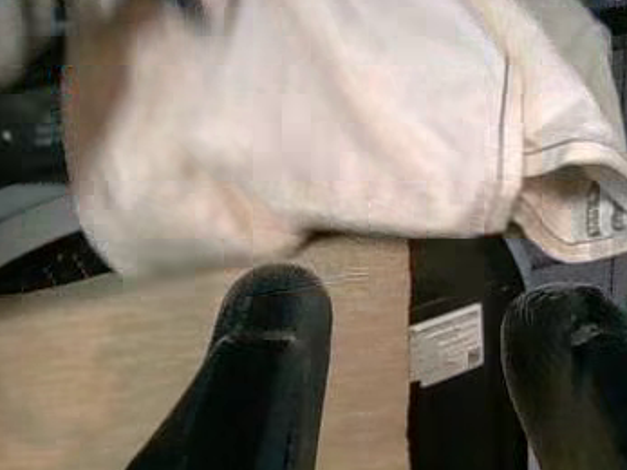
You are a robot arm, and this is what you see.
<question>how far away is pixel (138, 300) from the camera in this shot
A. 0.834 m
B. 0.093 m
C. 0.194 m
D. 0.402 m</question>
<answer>D.</answer>
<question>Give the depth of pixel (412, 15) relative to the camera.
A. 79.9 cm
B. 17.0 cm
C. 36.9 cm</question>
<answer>C.</answer>
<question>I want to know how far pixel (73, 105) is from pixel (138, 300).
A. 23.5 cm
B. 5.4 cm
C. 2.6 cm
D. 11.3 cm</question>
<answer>D.</answer>
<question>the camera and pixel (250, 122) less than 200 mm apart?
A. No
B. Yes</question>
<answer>A.</answer>
